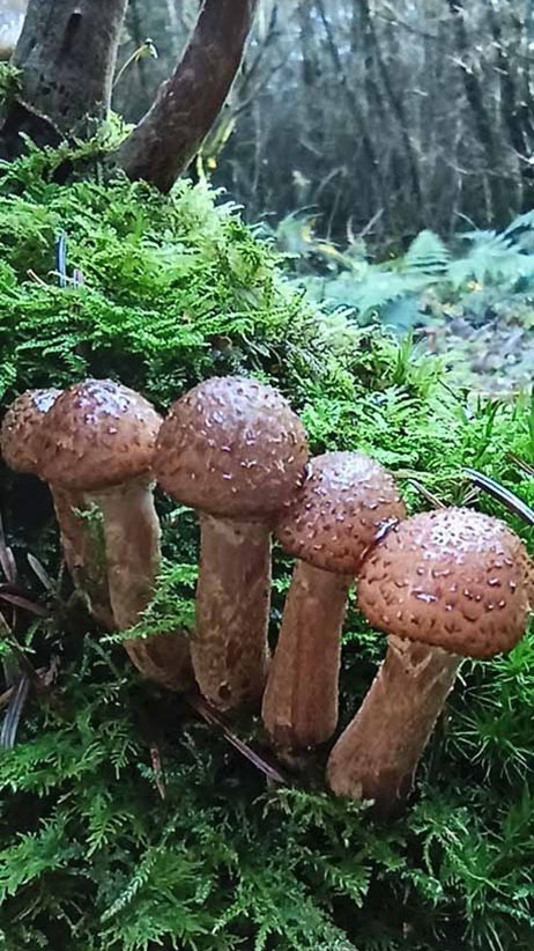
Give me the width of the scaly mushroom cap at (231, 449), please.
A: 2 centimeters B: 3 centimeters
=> B
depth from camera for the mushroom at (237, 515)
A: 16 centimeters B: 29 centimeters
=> B
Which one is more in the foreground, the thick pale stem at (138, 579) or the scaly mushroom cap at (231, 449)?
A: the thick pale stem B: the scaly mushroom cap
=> B
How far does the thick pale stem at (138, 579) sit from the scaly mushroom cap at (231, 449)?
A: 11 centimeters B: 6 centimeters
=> B
